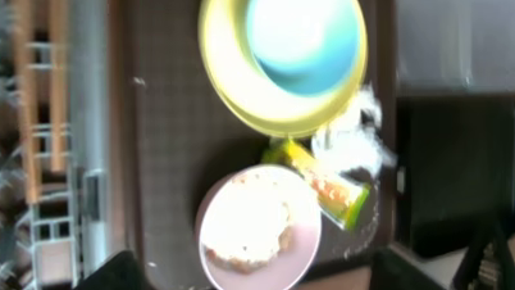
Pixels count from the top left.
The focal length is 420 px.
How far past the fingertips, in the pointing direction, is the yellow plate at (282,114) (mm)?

305

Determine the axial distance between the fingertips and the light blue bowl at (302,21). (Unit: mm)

353

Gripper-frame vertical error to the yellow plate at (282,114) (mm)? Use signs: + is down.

102

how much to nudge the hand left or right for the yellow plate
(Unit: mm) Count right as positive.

31

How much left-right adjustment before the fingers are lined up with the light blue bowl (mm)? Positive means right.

52

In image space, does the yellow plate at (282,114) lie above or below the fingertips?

above

